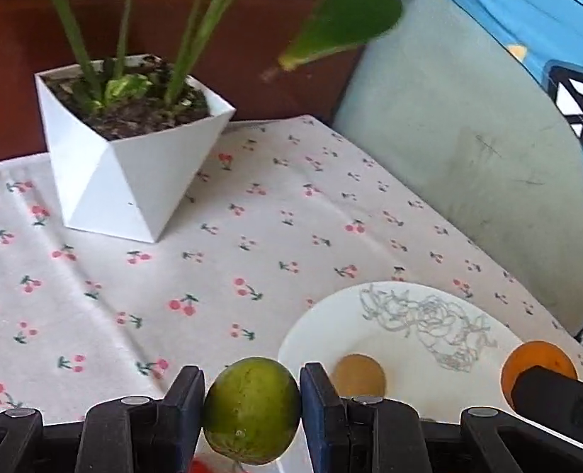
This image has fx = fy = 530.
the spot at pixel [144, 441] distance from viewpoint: 98 mm
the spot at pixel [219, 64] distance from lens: 383 mm
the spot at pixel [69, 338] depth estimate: 244 mm
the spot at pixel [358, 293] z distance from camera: 314 mm
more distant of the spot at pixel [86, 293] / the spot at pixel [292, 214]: the spot at pixel [292, 214]
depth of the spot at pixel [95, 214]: 290 mm
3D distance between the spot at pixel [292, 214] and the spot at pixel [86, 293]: 165 mm
